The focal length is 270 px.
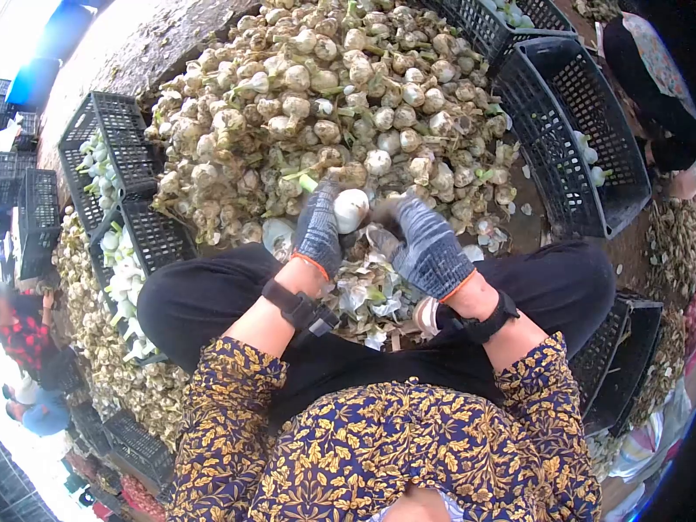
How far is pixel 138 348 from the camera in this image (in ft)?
1.942

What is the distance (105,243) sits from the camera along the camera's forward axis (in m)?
0.558

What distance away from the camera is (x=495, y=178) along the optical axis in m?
0.548

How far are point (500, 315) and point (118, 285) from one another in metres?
0.854

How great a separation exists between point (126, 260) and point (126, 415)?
4.067ft

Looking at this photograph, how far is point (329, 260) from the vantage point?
1.019ft

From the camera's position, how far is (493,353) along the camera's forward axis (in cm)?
26.5

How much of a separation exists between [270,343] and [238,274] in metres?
0.118

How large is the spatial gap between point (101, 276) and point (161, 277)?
0.671 m

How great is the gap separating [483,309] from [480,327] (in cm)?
2.3

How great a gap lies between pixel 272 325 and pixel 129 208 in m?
0.597

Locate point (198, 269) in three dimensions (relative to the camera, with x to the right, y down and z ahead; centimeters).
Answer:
(-19.2, 1.1, 30.7)

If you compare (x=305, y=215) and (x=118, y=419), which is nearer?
(x=305, y=215)

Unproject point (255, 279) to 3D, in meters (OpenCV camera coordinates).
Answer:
(-0.130, 0.026, 0.362)

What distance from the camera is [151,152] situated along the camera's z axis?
2.200ft

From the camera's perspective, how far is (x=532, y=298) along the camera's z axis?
0.260 meters

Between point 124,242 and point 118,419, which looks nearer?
point 124,242

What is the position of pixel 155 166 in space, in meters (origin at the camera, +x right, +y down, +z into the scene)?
(-0.642, -0.326, 0.695)

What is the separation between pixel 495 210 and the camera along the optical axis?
61.1 centimetres

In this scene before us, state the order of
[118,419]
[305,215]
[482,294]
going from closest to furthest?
[482,294], [305,215], [118,419]

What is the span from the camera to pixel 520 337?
24.7cm

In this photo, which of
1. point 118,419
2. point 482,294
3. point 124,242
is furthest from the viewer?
point 118,419
